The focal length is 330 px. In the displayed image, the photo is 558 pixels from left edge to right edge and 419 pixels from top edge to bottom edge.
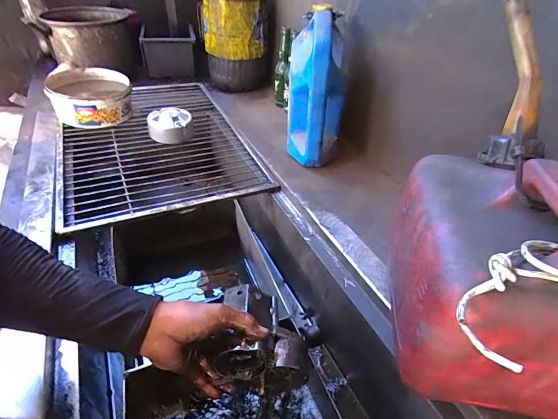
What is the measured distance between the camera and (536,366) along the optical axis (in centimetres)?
28.4

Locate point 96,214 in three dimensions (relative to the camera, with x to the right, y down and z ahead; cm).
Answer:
(-34.8, 1.0, 62.5)

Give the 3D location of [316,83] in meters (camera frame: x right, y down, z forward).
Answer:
(0.073, -0.243, 0.634)

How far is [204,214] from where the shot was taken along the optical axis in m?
0.828

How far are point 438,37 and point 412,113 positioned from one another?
136 mm

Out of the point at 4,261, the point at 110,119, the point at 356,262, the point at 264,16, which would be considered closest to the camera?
the point at 4,261

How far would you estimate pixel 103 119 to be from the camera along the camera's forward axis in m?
0.856

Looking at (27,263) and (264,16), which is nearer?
(27,263)

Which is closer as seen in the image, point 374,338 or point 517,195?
point 517,195

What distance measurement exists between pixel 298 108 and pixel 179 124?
311 millimetres

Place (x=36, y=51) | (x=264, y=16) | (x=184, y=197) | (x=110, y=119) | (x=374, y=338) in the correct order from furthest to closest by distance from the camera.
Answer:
(x=36, y=51) → (x=264, y=16) → (x=110, y=119) → (x=184, y=197) → (x=374, y=338)

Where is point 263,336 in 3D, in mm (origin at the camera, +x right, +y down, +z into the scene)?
(-19, 154, 399)

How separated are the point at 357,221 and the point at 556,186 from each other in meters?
0.347

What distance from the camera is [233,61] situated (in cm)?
105.4

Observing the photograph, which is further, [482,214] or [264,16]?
[264,16]

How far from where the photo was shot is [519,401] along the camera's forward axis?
0.329m

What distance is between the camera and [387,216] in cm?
59.4

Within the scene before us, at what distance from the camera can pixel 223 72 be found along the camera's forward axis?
3.599ft

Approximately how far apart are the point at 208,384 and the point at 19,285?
0.245 meters

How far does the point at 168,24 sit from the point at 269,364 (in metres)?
1.551

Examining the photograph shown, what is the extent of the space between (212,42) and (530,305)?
1072 millimetres

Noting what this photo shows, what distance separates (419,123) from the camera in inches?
25.64

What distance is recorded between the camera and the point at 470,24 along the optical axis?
1.740ft
